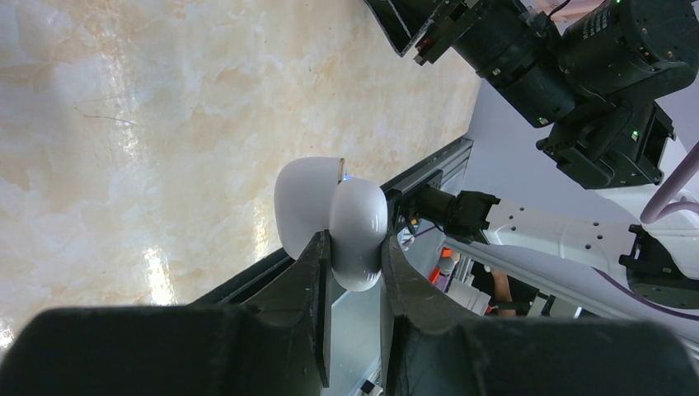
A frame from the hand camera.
> The white case @ column 325, row 210 is how far from point column 410, row 290? I need it in metres. Roughly is fine. Answer in JSON.
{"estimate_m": 0.06}
> How far is point column 655, row 149 from me, looking through this camera? I need it in metres. Roughly is fine. Answer in JSON.
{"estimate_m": 0.29}
> How far from the camera would you say point column 132, row 285 is? I need it in metres. Roughly is fine. Answer in JSON.
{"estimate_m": 0.24}
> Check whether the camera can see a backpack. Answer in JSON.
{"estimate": false}
